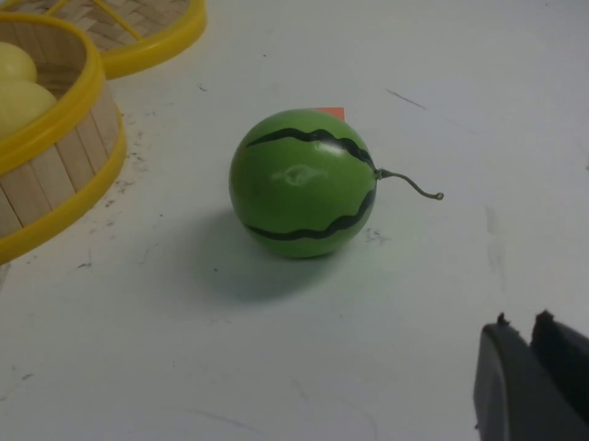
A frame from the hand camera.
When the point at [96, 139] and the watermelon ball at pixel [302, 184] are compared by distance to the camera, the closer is the watermelon ball at pixel [302, 184].
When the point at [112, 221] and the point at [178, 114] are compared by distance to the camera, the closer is the point at [112, 221].
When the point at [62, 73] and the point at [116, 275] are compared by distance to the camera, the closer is the point at [116, 275].
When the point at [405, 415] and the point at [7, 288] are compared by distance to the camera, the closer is the point at [405, 415].
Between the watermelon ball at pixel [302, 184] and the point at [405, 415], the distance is 4.3 inches.
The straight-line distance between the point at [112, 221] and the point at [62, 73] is 5.6 inches.
